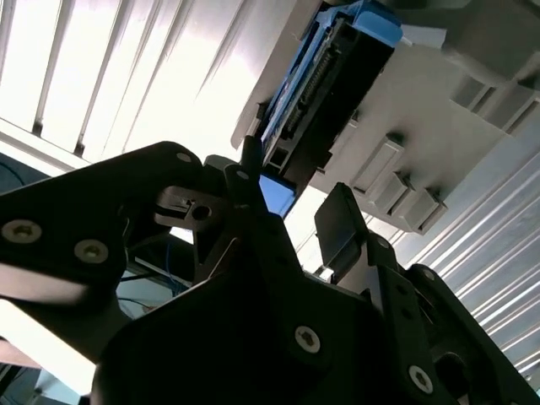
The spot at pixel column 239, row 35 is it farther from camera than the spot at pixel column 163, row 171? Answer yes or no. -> Yes
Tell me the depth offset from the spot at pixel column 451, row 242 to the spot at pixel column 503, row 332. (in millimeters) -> 62
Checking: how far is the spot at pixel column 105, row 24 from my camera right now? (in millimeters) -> 257
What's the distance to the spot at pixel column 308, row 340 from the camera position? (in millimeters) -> 66
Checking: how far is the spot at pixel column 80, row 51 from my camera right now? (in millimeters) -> 268
